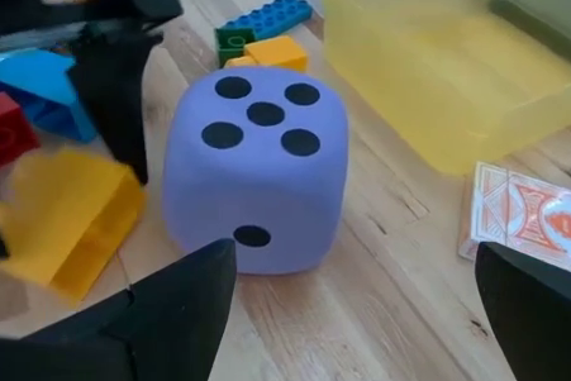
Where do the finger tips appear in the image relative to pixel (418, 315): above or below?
above
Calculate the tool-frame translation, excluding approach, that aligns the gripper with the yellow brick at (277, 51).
left 4.2 cm, then up 4.2 cm
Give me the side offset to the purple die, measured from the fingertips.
left 3.6 cm
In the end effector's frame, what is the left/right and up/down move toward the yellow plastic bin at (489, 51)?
right 15.7 cm, then up 3.7 cm
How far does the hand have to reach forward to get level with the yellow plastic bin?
33.3 cm
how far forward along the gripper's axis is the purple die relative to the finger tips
6.2 cm
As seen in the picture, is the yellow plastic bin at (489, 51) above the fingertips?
yes
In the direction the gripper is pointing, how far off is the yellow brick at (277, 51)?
22.1 cm
